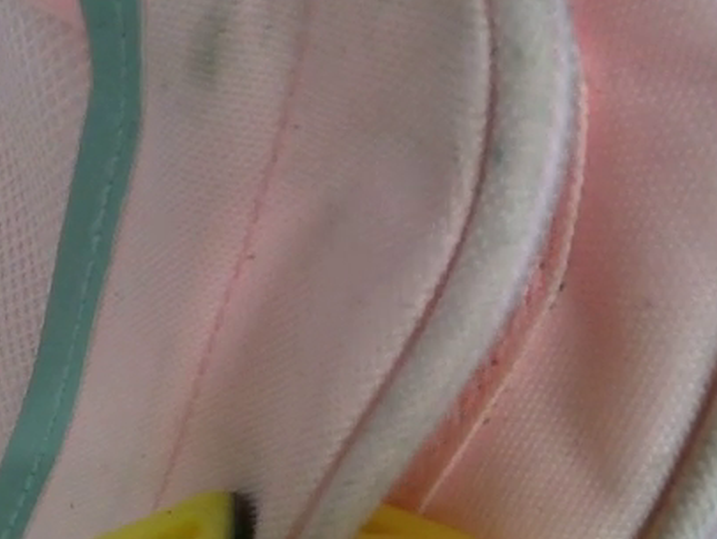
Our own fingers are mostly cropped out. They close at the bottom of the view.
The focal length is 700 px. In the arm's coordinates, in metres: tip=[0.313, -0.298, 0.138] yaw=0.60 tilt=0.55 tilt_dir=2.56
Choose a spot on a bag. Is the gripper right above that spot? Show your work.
Bag: at (324, 182)
Where the gripper would land: (275, 528)
Offset right in the image: about 0.010 m
Offset up in the image: about 0.044 m
Image right, in the arm's axes = (cos(yaw), sin(yaw)) = (cos(0.60), sin(0.60)) = (0.825, 0.565)
Image up, in the arm's axes = (-sin(yaw), cos(yaw)) = (-0.565, 0.825)
Move = offset right * image right + offset up * image up = 0.010 * (0.825, 0.565) + 0.044 * (-0.565, 0.825) = (-0.017, 0.042) m
New position = tip + move = (0.313, -0.298) + (-0.017, 0.042) = (0.296, -0.256) m
Distance to move = sqrt((-0.017)^2 + 0.042^2) = 0.045 m
Lined up (within 0.02 m)? 0.045 >= 0.02, so no
